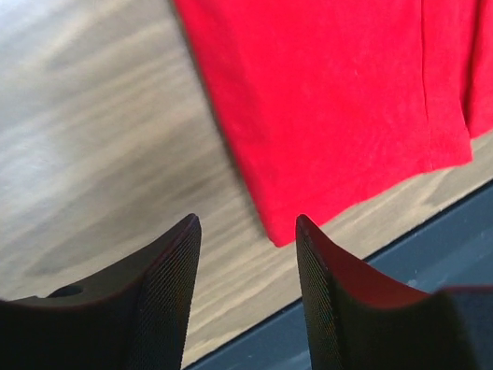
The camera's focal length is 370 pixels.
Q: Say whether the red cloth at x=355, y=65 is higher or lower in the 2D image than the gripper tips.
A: higher
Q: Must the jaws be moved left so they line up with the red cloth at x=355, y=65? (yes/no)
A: no
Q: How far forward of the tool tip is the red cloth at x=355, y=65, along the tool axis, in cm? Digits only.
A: 5.8
